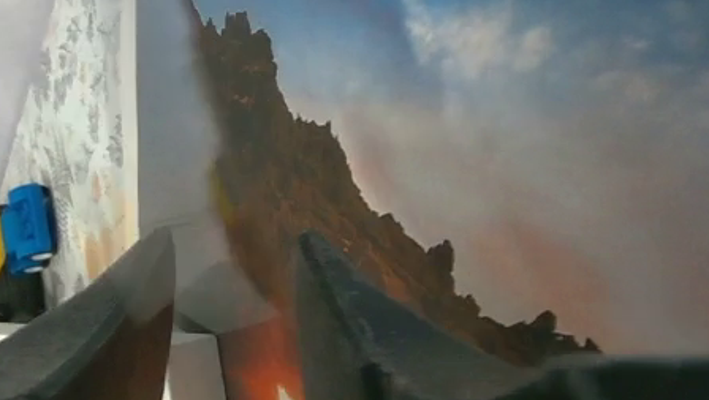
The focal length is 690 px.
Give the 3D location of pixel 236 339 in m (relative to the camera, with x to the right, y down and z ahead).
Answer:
(-0.044, 0.051, 0.251)

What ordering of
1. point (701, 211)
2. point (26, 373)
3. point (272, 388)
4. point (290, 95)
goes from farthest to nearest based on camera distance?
1. point (272, 388)
2. point (290, 95)
3. point (701, 211)
4. point (26, 373)

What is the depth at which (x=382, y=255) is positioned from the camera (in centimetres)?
17.5

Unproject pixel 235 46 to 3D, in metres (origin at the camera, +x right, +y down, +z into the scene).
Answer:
(-0.040, -0.052, 0.225)

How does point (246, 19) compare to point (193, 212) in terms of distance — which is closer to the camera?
point (246, 19)

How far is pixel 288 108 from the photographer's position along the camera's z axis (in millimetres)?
202

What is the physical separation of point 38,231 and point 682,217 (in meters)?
0.48

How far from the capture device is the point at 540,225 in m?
0.14

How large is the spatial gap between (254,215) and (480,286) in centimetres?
9.9

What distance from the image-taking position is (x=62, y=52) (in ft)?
1.43

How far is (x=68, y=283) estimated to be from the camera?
495 mm

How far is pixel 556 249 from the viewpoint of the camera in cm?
13.3

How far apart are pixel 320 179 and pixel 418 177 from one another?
40mm

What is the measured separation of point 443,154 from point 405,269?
31 mm

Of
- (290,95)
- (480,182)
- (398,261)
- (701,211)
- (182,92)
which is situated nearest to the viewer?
(701,211)

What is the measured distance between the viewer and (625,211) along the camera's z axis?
0.12 metres

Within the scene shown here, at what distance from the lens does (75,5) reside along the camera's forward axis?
1.283 ft

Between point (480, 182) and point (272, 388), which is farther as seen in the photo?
point (272, 388)

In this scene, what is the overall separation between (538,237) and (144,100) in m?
0.22

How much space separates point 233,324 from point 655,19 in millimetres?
183

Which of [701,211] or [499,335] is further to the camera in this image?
[499,335]

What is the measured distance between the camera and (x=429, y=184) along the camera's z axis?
6.19 inches

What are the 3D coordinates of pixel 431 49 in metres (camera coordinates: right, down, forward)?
(0.016, -0.033, 0.152)
